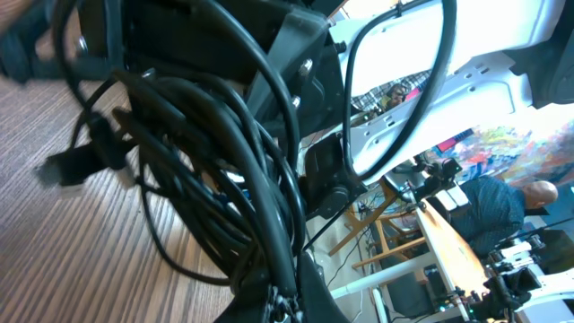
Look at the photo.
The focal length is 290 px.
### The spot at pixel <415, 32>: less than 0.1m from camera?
No

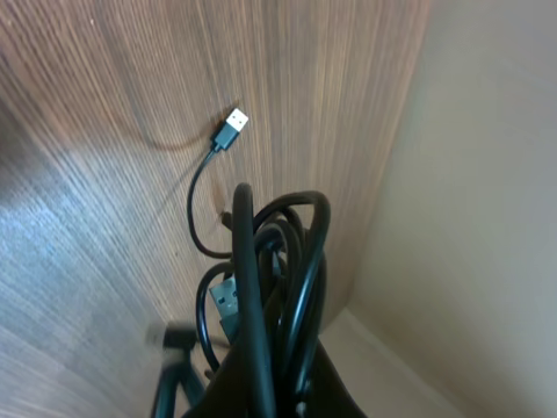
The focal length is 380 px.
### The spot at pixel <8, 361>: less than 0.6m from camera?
Yes

